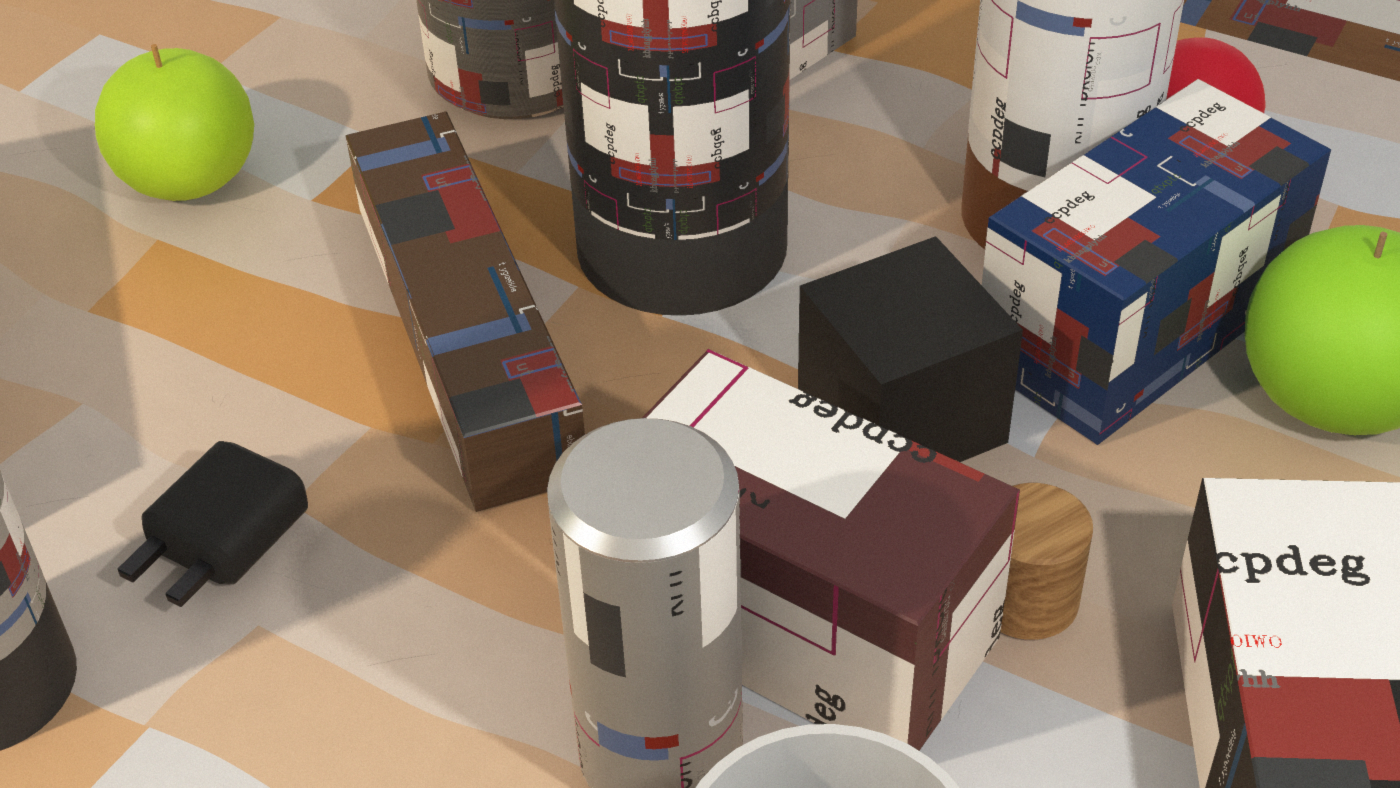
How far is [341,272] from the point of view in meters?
0.797

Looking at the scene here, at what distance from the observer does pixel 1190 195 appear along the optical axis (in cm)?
70.3

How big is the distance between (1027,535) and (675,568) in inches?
6.33

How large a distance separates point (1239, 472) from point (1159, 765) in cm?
13.6

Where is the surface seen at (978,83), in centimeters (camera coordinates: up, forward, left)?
(12.2, 75.7, -10.9)

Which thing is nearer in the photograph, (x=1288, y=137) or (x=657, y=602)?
(x=657, y=602)

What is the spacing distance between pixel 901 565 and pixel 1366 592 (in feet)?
0.462

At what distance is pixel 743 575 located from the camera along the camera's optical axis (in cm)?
60.2

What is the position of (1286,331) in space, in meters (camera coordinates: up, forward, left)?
(0.022, 0.684, -0.208)

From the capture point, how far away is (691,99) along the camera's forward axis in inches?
27.52

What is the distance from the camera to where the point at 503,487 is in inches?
27.45

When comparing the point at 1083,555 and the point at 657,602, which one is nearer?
the point at 657,602

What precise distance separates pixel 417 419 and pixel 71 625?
0.147m

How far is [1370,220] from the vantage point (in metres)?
0.805

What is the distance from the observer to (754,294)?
781mm

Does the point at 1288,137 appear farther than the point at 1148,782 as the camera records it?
Yes

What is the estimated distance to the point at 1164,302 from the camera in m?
0.690
